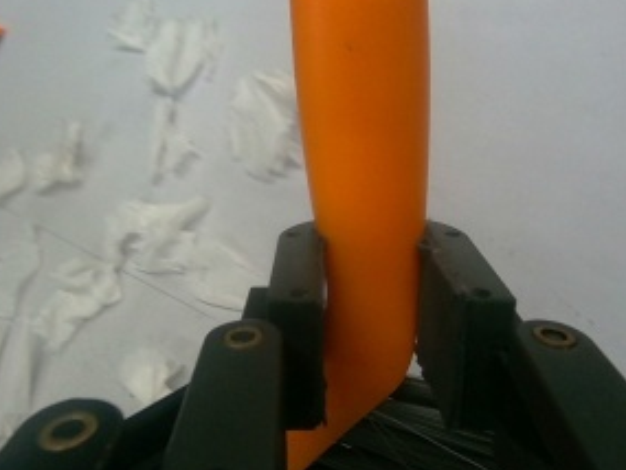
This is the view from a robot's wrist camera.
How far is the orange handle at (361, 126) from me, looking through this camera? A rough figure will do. 8 cm
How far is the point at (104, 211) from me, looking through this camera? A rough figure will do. 27 cm
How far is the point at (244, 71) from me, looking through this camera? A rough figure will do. 26 cm
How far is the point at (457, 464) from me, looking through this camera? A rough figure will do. 15 cm
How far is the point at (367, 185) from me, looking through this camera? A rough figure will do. 9 cm
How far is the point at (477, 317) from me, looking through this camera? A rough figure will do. 7 cm
